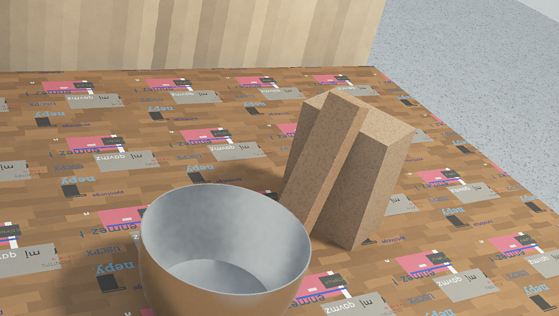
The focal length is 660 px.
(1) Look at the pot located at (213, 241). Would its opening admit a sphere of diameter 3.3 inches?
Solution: Yes.
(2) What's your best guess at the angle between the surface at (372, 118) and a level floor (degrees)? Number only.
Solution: 0
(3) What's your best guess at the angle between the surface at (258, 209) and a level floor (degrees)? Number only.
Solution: 87
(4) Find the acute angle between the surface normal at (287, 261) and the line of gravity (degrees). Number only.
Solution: 78
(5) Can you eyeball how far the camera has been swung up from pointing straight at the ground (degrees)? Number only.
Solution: 59
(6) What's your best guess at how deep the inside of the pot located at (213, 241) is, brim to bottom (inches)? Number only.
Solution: 3.7
